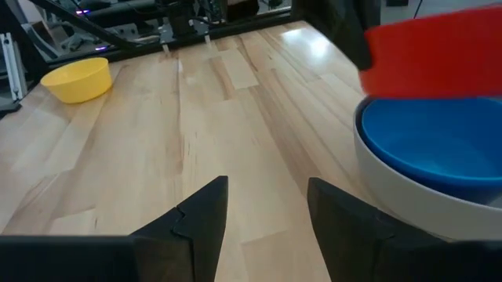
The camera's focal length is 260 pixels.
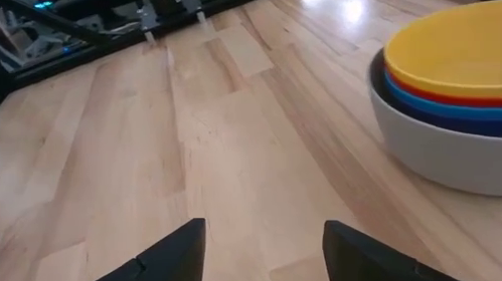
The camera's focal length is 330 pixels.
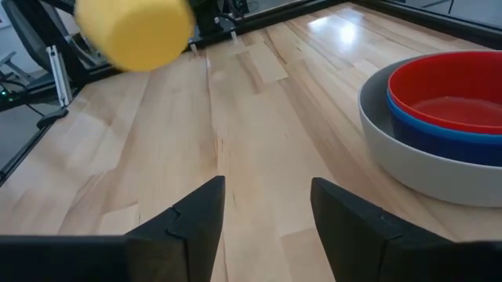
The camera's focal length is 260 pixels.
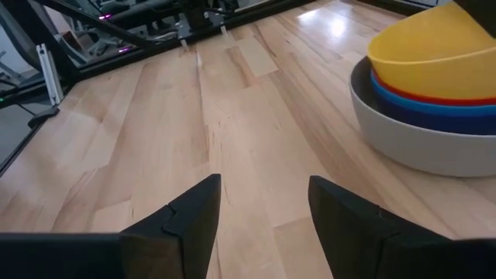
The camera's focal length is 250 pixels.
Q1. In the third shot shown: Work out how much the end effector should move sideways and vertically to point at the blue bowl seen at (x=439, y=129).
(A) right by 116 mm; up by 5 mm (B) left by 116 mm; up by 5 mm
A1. A

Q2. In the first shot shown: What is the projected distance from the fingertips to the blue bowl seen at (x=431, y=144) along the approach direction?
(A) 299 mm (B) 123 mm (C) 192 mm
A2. B

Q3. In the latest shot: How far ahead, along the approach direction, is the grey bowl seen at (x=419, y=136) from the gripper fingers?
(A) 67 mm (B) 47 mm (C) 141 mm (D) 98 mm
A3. A

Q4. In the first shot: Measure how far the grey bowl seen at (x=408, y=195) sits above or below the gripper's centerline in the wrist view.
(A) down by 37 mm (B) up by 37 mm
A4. A

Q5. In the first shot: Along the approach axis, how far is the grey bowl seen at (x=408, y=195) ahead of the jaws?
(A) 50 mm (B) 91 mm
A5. A

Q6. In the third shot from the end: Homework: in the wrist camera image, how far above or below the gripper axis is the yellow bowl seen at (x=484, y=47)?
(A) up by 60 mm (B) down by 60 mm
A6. A

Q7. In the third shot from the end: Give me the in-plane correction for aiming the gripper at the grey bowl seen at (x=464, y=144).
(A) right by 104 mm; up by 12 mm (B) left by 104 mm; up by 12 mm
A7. A

